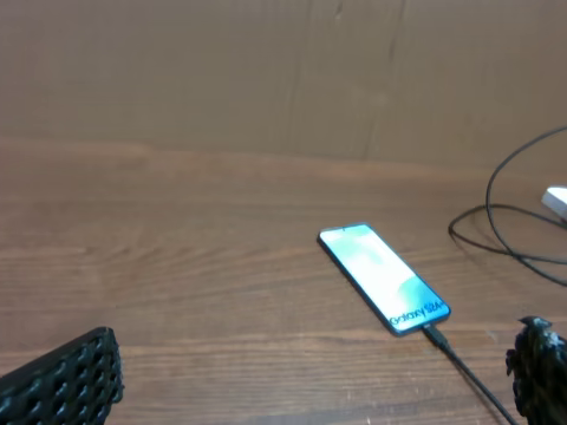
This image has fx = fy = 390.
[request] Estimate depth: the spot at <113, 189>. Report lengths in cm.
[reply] Around 49.1cm
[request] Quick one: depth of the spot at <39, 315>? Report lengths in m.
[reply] Around 0.321m
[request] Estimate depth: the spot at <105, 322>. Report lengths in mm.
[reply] Around 324mm
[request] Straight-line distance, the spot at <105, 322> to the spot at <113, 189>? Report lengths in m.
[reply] Around 0.215m
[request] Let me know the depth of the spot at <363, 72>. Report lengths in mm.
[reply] Around 604mm
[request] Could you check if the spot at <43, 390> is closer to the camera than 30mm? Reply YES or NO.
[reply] NO
